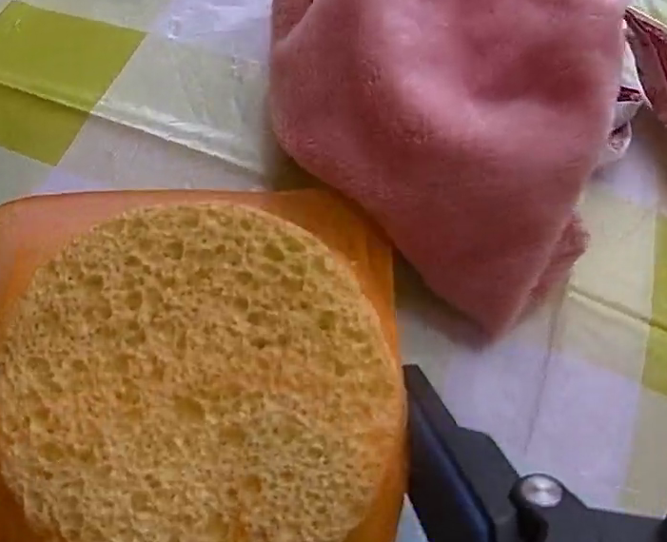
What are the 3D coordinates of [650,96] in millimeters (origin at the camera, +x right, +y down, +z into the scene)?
(108, -53, 168)

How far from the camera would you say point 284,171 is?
14.9cm

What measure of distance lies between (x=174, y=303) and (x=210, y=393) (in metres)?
0.016

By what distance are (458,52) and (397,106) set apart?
0.021 meters

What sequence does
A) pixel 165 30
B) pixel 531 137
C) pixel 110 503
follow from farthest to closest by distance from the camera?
pixel 165 30
pixel 531 137
pixel 110 503

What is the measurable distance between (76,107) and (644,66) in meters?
0.179

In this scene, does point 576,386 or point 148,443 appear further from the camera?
point 576,386

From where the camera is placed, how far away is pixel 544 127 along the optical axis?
11.7 cm

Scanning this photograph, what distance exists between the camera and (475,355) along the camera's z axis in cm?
13.6

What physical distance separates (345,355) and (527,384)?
59 mm

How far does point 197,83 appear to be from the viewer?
158 mm

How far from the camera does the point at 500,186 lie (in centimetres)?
11.9

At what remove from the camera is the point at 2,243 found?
0.400 feet

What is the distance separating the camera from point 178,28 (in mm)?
166

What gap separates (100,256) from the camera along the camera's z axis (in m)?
0.097

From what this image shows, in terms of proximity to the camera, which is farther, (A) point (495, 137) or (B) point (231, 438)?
(A) point (495, 137)

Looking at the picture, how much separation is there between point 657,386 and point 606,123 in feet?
0.233

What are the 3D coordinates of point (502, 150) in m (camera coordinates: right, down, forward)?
(0.036, -0.024, 0.118)

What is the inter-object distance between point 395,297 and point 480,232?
0.088ft

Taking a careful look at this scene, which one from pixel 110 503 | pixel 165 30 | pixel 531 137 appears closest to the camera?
pixel 110 503

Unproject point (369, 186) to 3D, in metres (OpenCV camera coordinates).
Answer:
(0.008, -0.018, 0.124)

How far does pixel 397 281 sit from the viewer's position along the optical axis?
140 mm
